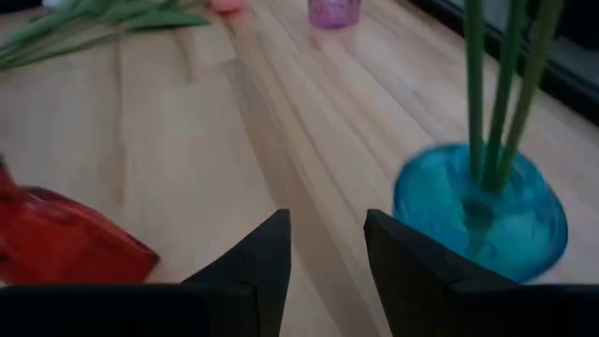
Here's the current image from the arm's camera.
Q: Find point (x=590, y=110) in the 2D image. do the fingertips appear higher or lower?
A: In the 2D image, the fingertips appear lower than point (x=590, y=110).
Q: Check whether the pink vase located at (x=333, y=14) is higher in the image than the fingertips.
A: Yes.
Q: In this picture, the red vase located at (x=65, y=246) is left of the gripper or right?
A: Left, that's it.
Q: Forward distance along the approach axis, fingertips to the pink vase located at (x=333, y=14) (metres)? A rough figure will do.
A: 0.32 metres from the fingertips.
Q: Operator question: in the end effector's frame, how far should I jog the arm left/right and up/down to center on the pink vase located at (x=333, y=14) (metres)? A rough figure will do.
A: The gripper should go 0.03 metres right and 0.10 metres up.
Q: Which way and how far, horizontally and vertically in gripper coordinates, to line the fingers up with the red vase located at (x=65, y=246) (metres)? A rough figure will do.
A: Aligning the claw with the red vase located at (x=65, y=246) in the gripper's frame takes 0.12 metres left and 0.03 metres down.
